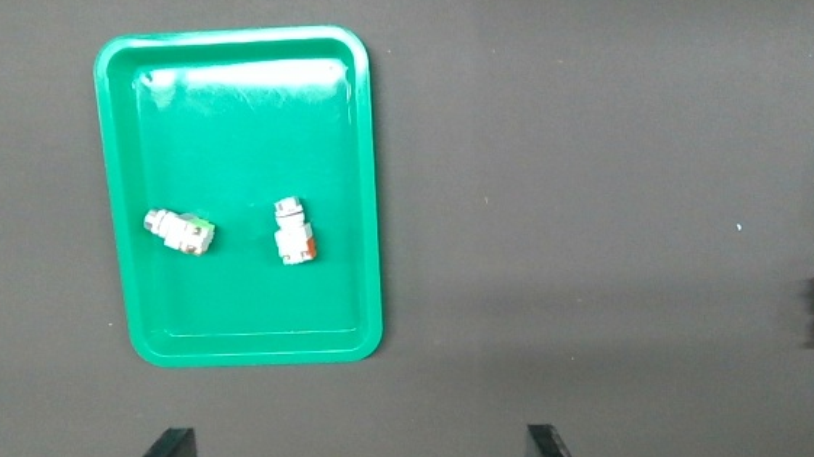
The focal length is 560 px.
So how far away from us is the green tray in this picture? Roughly is fine. 0.57 m
Determine the physical width of the green tray. Roughly is fine. 0.27 m
